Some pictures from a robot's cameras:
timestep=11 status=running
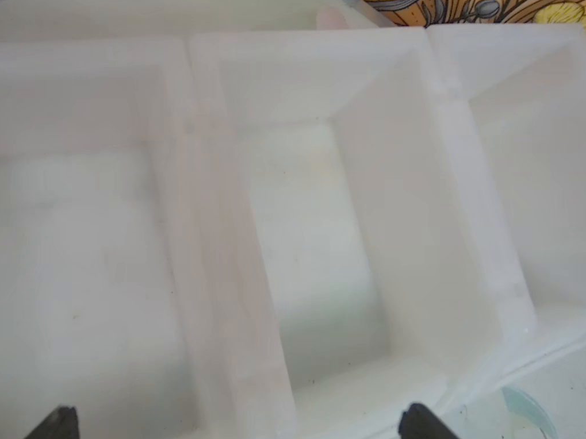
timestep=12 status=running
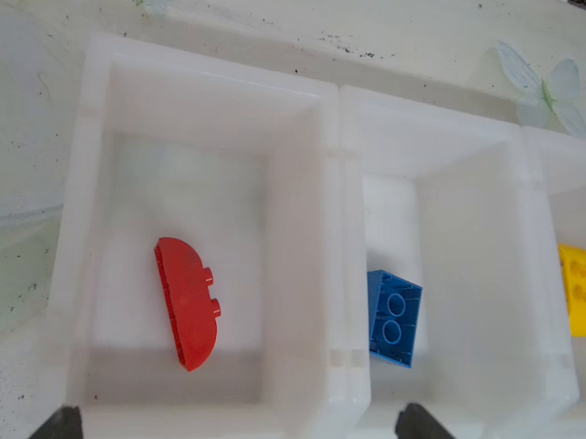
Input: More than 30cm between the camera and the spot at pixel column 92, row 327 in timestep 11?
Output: No.
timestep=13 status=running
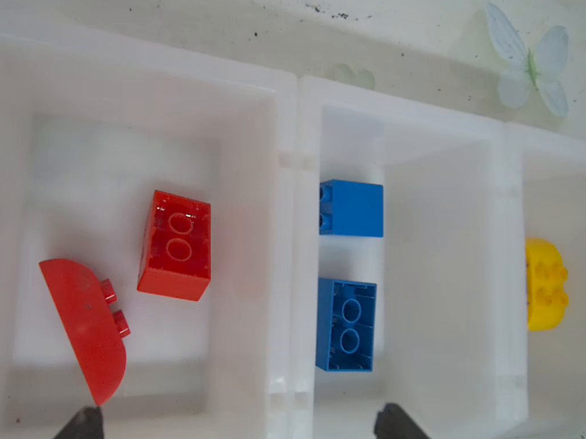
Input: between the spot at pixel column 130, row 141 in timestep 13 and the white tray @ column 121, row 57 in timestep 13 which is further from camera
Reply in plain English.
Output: Of the spot at pixel column 130, row 141 in timestep 13 and the white tray @ column 121, row 57 in timestep 13, the one with the larger depth is the spot at pixel column 130, row 141 in timestep 13.
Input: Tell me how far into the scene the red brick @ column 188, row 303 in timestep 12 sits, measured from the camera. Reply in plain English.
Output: The distance between the camera and the red brick @ column 188, row 303 in timestep 12 comes out to 19.2cm.
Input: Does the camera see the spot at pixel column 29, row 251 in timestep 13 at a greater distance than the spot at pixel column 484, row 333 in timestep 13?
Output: No.
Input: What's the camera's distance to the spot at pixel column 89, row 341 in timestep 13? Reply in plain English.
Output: The camera is separated from the spot at pixel column 89, row 341 in timestep 13 by 16.0cm.
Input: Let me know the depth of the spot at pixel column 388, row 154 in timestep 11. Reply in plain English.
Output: The distance between the camera and the spot at pixel column 388, row 154 in timestep 11 comes out to 22.2cm.
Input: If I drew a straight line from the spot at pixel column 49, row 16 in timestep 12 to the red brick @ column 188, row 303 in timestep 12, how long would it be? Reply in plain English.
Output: Measured point to point, the spot at pixel column 49, row 16 in timestep 12 and the red brick @ column 188, row 303 in timestep 12 are 19.0cm apart.
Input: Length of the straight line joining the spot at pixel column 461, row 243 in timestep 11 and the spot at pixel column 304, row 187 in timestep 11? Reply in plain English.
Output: Between the spot at pixel column 461, row 243 in timestep 11 and the spot at pixel column 304, row 187 in timestep 11, the distance is 9.4cm.
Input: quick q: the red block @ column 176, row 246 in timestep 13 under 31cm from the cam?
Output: Yes.
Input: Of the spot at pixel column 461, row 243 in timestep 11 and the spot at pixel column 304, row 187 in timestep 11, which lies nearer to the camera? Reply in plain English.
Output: Comparing how far the spot at pixel column 461, row 243 in timestep 11 and the spot at pixel column 304, row 187 in timestep 11 are from the camera, the nearer is the spot at pixel column 461, row 243 in timestep 11.
